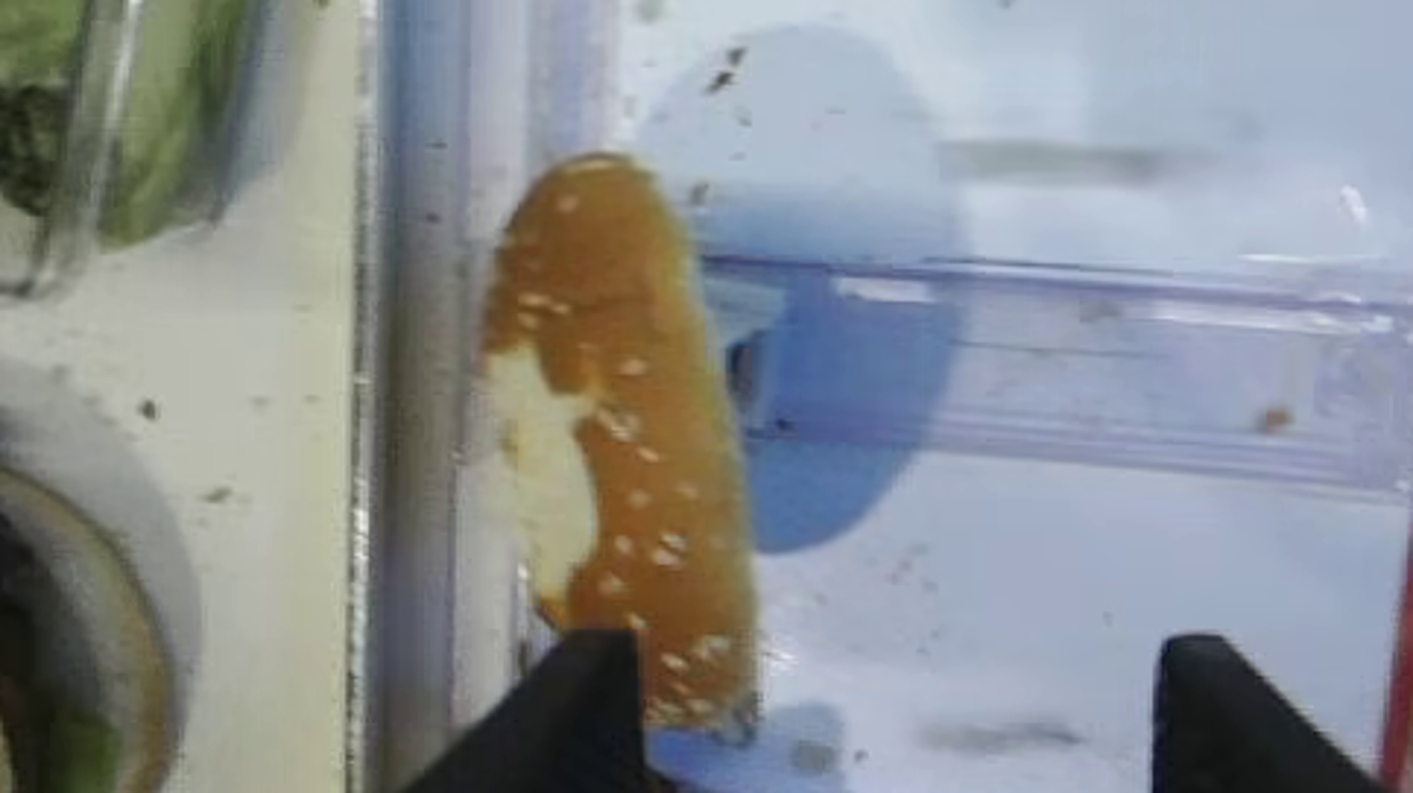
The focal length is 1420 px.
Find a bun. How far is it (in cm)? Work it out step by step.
Position in the image: (604, 352)
Edge pixels: (561, 167), (681, 725)
Span in the image = sqrt((681 - 561)^2 + (725 - 167)^2) = 571 px
True span ≈ 8.3 cm
Distance from the camera = focal length * true span / span in the image = 1420 * 8.3 / 571 = 20.6 cm
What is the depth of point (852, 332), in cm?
26.5
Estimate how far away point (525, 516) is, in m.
0.207
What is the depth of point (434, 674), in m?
0.285
